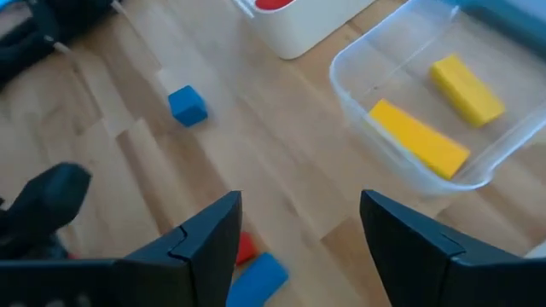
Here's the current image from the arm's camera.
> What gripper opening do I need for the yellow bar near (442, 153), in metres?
My estimate is 0.03 metres.
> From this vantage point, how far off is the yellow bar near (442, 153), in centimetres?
It's about 24 centimetres away.
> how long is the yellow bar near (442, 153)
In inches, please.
About 4 inches, I think.
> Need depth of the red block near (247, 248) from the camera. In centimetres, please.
26 centimetres, roughly.
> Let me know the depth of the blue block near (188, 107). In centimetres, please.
Somewhere near 30 centimetres.
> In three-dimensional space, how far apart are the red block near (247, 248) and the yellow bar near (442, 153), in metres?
Looks like 0.19 metres.
